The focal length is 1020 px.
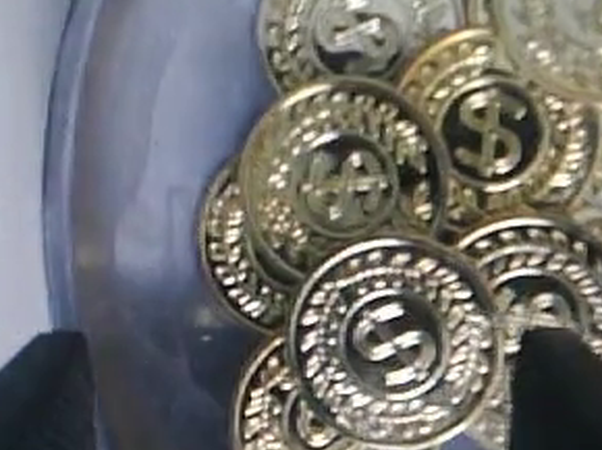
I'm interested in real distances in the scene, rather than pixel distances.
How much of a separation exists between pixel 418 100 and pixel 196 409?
62 millimetres

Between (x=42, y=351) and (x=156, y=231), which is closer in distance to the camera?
(x=42, y=351)

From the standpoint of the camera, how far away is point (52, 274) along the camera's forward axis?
16.1 cm

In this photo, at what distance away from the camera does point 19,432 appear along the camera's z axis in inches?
3.70

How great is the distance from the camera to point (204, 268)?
0.555 ft

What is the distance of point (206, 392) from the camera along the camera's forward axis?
0.562 ft

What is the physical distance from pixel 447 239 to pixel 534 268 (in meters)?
0.014

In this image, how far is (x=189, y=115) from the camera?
168mm

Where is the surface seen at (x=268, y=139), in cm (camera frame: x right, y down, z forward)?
(-0.5, -1.4, 16.4)

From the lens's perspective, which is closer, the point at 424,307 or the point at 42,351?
the point at 42,351

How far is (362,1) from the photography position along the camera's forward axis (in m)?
0.162

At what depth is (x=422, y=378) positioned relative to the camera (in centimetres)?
16.4

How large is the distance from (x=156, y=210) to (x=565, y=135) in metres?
0.067

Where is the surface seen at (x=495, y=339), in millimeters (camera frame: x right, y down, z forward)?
(30, 18, 162)

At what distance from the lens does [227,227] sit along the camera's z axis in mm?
168

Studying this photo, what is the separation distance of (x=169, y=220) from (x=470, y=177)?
0.050m

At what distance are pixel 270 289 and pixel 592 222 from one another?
5.2cm

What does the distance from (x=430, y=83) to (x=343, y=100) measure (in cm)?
1.4

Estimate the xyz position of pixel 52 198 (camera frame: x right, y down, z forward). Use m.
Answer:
(-0.039, -0.004, 0.161)

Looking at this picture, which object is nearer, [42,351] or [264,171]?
[42,351]

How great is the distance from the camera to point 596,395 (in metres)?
0.101
